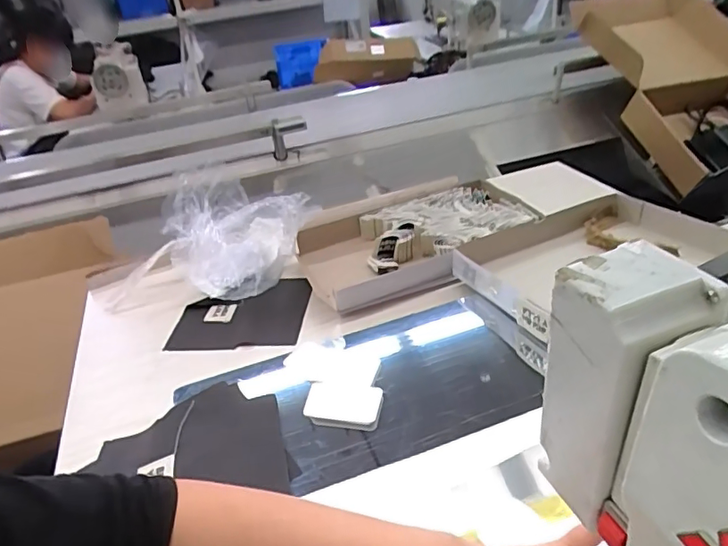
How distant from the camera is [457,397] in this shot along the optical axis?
0.489m

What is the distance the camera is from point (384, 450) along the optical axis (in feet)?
1.477

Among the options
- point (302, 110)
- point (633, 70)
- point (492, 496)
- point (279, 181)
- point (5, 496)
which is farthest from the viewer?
point (302, 110)

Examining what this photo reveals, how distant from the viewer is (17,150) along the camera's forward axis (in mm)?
1423

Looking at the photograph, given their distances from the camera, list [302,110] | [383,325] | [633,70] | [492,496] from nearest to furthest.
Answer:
[492,496]
[383,325]
[633,70]
[302,110]

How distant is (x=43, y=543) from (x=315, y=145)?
1056mm

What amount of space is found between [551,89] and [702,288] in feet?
4.453

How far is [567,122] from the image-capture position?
4.768ft

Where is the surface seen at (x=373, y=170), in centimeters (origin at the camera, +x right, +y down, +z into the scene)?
(2.2, -24.7, 126.8)

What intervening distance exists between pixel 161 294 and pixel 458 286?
399mm

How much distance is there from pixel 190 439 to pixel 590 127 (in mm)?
1393

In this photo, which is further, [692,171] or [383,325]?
[692,171]

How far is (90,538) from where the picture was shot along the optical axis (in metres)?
0.279

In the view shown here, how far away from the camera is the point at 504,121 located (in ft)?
4.429

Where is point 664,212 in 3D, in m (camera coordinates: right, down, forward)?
(0.403, -0.081, 0.715)

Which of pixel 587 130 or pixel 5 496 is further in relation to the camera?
pixel 587 130

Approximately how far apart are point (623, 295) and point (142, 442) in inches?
17.76

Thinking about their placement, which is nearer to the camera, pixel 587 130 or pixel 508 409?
pixel 508 409

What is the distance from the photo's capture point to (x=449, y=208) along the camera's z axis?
2.527 ft

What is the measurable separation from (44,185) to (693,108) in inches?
60.66

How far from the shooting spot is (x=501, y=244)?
682mm

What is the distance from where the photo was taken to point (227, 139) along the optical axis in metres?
1.182

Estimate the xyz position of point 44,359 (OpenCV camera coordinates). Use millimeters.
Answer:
(-487, 132, 784)
